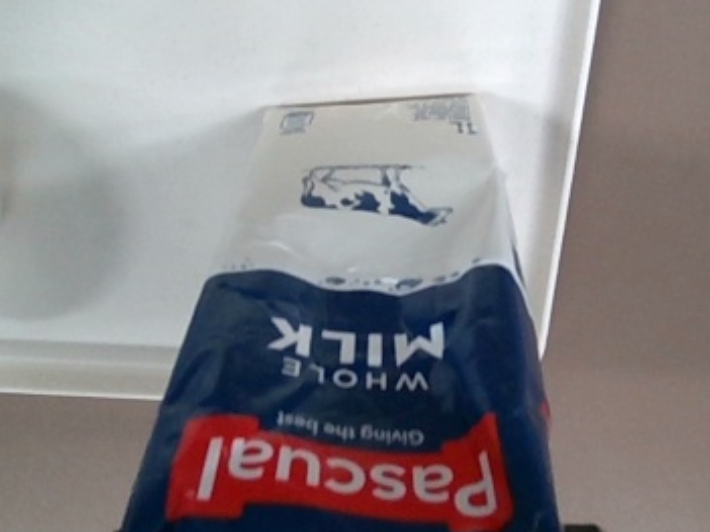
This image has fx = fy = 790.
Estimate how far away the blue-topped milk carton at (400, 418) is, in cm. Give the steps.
True size ≈ 6.4 cm
Edge pixels: (156, 418), (547, 418)
Size in pixels = 547 − 156 = 391 px
Depth = focal length × true size / size in pixels = 790 × 6.4 / 391 = 12.9 cm
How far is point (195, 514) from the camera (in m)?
0.108
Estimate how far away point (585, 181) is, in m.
0.286
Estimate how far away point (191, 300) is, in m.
0.309
